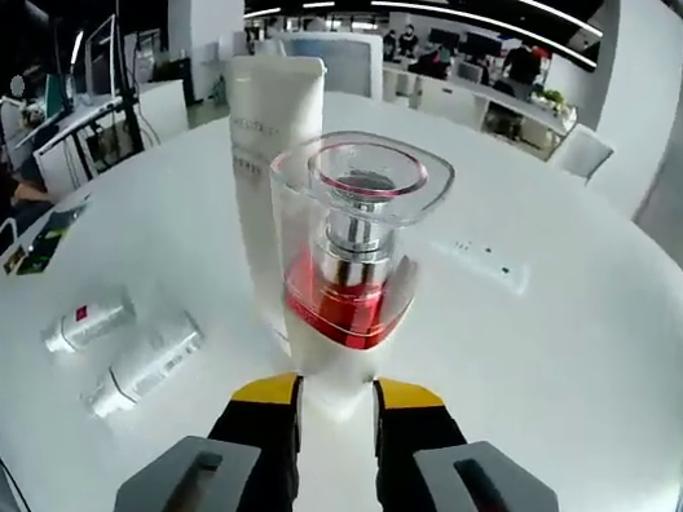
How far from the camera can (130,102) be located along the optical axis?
527 millimetres

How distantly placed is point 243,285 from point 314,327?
0.559ft

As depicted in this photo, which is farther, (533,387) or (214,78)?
(214,78)

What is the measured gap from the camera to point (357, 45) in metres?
0.750

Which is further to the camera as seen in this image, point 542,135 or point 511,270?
point 542,135

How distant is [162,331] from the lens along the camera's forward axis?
6.44 inches

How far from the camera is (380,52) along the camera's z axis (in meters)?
0.751

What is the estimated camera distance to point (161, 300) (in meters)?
0.210

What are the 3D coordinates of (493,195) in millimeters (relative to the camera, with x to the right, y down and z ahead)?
(248, -97, 390)

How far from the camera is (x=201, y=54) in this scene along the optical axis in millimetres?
2917

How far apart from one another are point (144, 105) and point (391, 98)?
2441 mm

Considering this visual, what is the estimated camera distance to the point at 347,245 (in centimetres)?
6.8

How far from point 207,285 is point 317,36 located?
96.2 centimetres

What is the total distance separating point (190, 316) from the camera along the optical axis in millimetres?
204

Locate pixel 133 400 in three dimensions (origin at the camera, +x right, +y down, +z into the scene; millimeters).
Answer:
(-145, 103, 131)

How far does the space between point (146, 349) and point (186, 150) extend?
0.436 m

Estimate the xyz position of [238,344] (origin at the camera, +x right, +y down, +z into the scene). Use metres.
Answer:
(-0.078, 0.068, 0.191)

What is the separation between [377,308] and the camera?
7.6 centimetres

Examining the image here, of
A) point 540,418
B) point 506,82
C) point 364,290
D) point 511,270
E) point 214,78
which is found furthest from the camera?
point 214,78

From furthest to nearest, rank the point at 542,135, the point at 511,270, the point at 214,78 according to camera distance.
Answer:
the point at 214,78
the point at 542,135
the point at 511,270

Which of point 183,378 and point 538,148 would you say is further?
point 538,148

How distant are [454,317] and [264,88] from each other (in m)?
0.223

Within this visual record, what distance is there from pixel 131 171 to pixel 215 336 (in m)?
0.427
